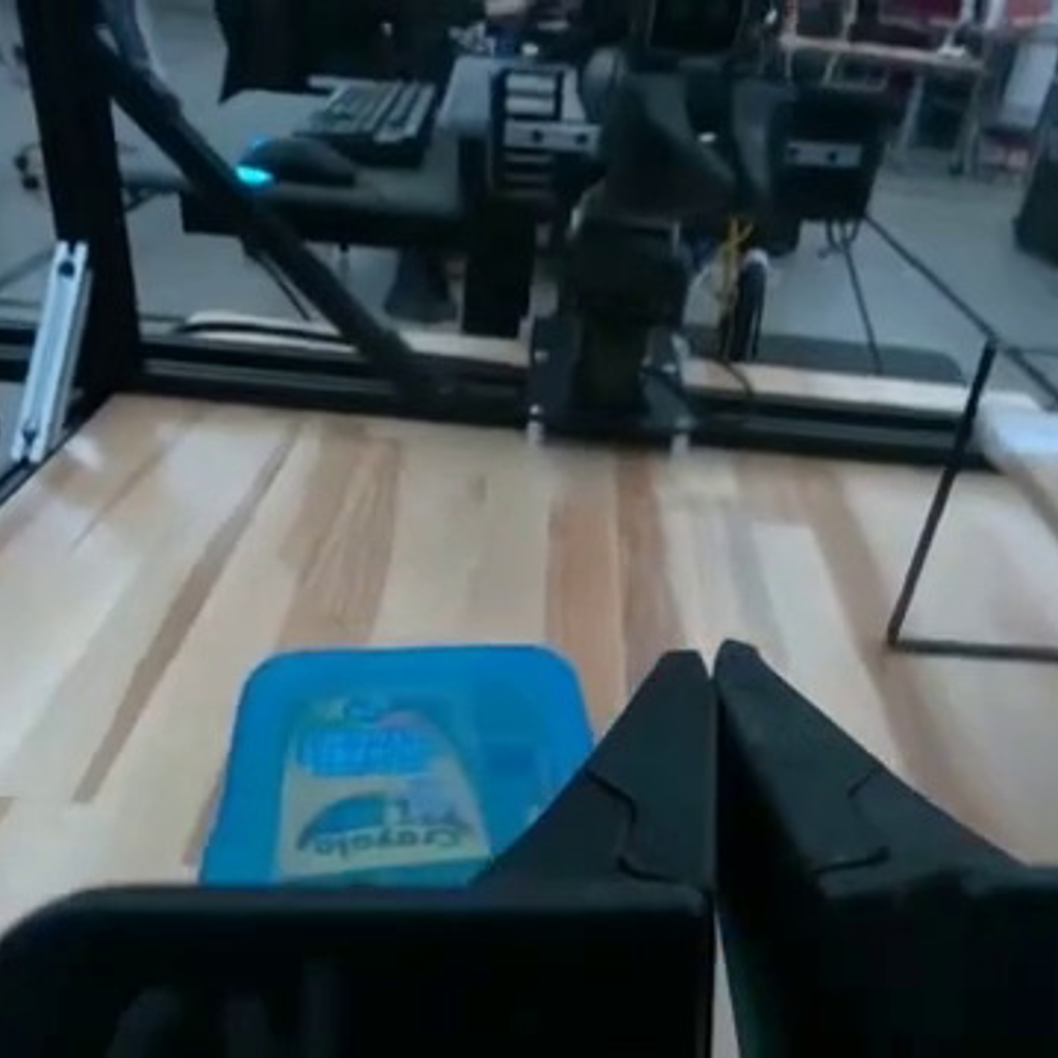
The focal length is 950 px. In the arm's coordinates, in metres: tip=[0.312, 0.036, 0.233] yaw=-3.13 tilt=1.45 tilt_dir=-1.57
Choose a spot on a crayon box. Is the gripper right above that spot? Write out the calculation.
Crayon box: pixel (380, 771)
Going straight down, the gripper lands: below the image
Gap right in the image ≈ -0.076 m
Gap up in the image ≈ 0.181 m
Image right, in the arm's axes = (cos(yaw), sin(yaw)) = (cos(-3.13), sin(-3.13)) = (-1.000, -0.012)
Image up, in the arm's axes = (-sin(yaw), cos(yaw)) = (0.012, -1.000)
Move = gap right × image right + gap up × image up = -0.076 × (-1.000, -0.012) + 0.181 × (0.012, -1.000) = (0.078, -0.180) m
Target = tip + move = (0.312, 0.036) + (0.078, -0.180) = (0.390, -0.144) m
Distance to move = √(0.078² + (-0.180)²) = 0.196 m
Lined up (within 0.02 m)? 0.196 ≥ 0.02, so no
